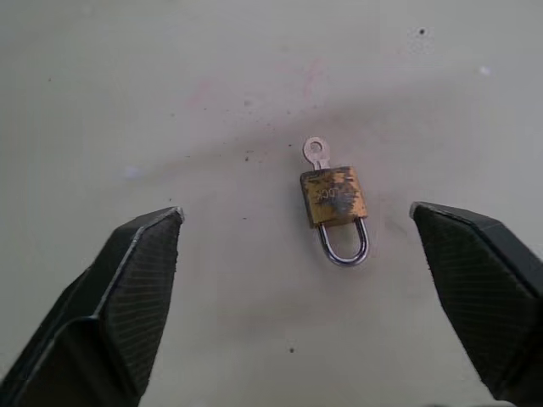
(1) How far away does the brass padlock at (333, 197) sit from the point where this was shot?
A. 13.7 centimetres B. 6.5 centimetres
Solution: A
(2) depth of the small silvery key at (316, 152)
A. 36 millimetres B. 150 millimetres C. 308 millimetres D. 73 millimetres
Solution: B
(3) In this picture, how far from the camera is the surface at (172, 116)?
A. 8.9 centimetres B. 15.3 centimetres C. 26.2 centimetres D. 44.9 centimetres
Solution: B
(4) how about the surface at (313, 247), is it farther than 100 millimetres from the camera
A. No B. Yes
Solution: B
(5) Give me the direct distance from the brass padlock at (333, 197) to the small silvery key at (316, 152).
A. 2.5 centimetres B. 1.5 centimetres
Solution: A
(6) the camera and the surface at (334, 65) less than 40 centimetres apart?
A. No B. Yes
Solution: B
